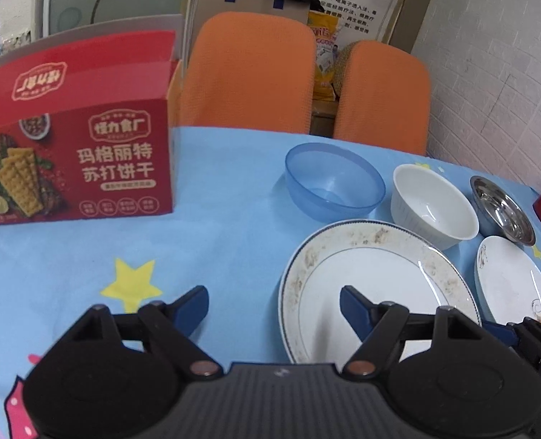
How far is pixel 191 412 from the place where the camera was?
43 mm

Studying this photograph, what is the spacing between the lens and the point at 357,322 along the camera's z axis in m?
0.118

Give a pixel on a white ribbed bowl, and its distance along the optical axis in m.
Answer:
(434, 205), 0.288 m

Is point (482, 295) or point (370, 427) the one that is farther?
point (482, 295)

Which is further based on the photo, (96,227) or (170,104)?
(96,227)

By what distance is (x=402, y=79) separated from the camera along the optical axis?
0.739 meters

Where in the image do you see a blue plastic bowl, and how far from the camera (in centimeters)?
(333, 184), 29.6 centimeters

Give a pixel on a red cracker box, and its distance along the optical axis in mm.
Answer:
(78, 148), 157 mm

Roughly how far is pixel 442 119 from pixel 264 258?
108.5 cm

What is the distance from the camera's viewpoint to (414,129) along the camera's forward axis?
82.5 cm

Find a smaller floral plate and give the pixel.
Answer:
(513, 281)

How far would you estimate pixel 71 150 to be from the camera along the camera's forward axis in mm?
156

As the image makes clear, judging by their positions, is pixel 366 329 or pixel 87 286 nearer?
pixel 366 329

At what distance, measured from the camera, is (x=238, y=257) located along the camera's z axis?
0.698 ft

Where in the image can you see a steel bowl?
[502,211]

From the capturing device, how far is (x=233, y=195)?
0.859ft

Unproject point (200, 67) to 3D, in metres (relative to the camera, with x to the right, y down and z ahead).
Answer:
(-0.200, -0.423, 0.638)

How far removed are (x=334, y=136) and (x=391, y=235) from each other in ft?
2.151

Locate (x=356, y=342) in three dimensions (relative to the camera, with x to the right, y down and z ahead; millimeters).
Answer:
(63, 92, 176)

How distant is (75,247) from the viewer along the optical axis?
185 millimetres

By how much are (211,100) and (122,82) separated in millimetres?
601

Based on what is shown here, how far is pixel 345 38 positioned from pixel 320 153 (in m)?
1.105
